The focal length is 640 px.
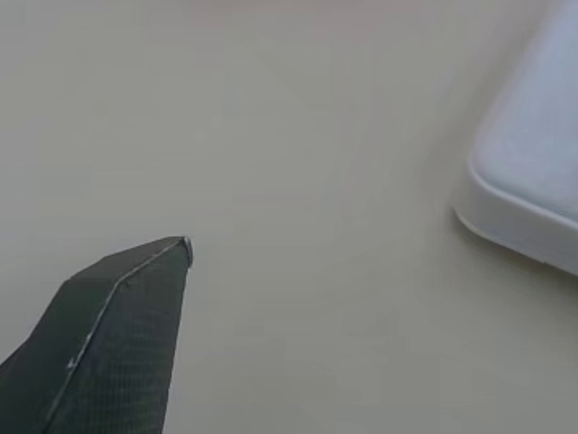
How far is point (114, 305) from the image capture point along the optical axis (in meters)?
0.074

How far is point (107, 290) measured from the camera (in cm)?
7.5

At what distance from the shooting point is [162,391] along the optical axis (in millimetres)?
88

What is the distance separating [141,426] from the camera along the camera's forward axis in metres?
0.079

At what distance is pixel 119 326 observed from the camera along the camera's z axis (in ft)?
0.244
